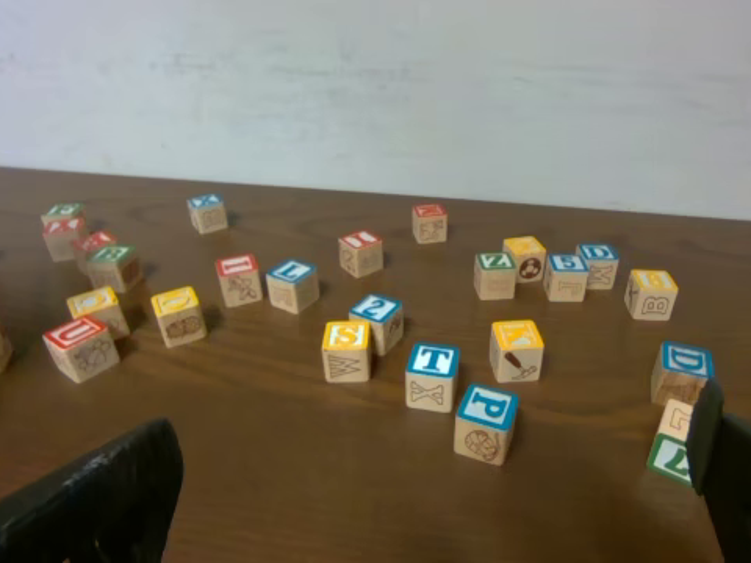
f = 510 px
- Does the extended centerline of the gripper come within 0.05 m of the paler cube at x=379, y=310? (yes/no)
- No.
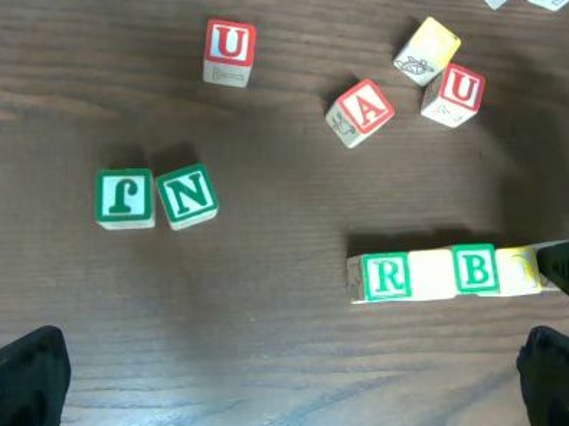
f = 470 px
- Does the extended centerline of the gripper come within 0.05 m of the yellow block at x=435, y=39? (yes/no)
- No.
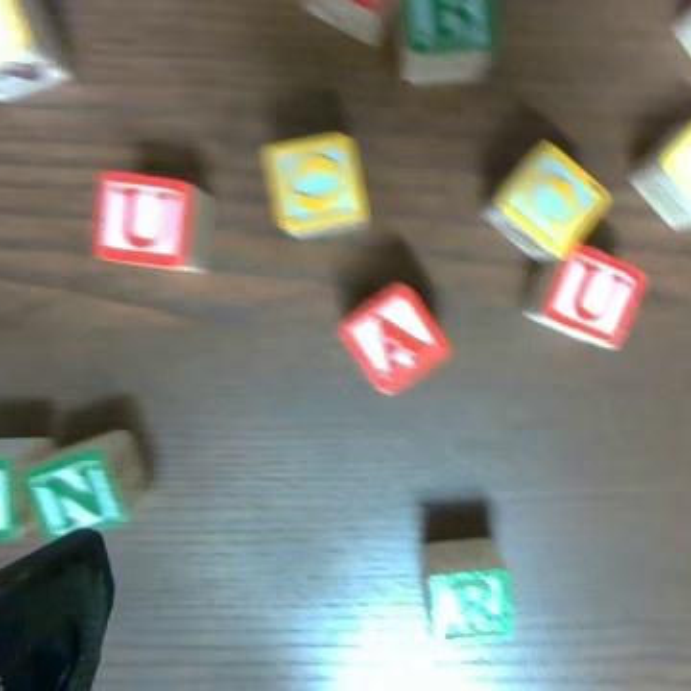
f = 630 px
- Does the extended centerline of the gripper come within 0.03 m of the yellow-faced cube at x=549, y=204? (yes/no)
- No.
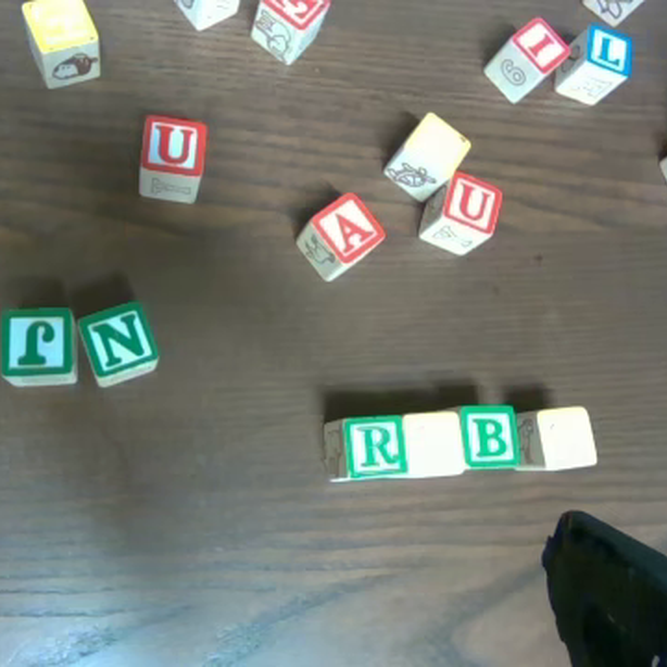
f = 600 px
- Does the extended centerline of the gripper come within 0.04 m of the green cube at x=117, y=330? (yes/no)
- No.
